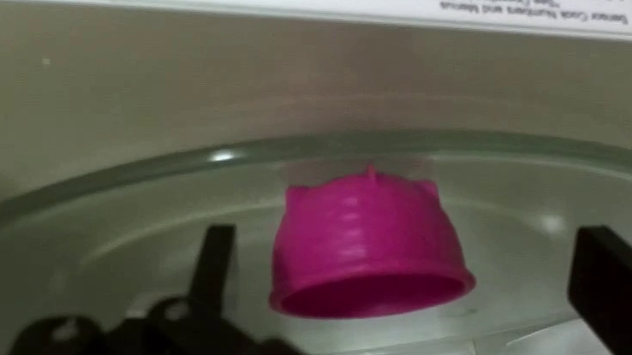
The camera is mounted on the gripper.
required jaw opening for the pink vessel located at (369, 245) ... 5.3 cm
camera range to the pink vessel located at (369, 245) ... 16.5 cm
